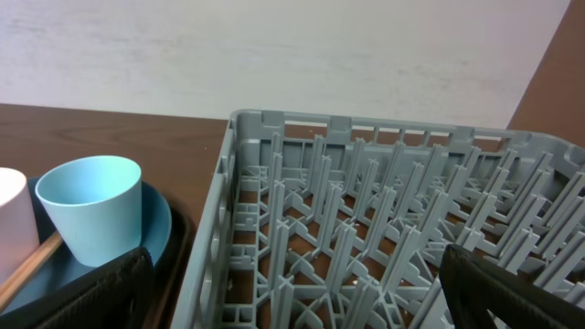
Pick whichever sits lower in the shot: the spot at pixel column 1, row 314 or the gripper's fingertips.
the spot at pixel column 1, row 314
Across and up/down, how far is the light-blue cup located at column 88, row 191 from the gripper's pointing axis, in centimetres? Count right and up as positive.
[-19.2, -6.8]
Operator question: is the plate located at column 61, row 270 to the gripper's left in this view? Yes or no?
yes
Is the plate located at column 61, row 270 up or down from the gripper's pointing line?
down
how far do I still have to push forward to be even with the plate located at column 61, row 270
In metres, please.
0.127
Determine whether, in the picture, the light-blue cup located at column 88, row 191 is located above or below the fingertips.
above
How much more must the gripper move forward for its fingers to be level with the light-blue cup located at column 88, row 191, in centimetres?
16.9
